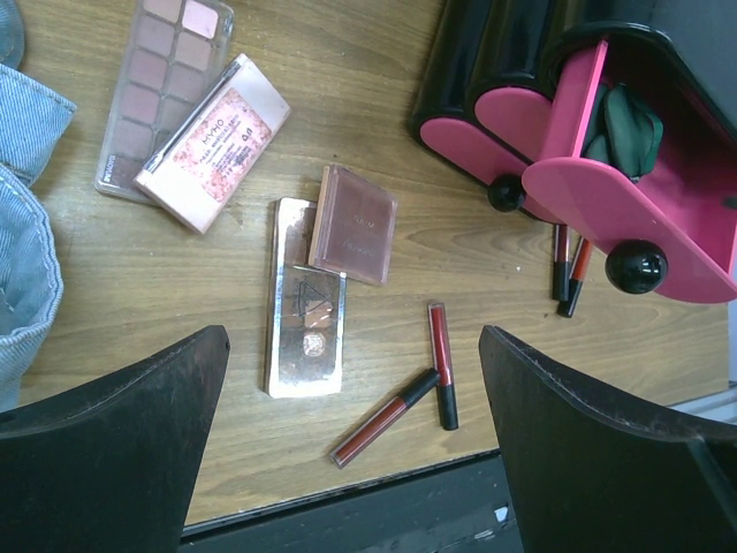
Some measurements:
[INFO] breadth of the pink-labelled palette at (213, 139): 44 millimetres.
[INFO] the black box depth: 283 millimetres.
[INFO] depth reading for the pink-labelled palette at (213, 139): 256 millimetres.
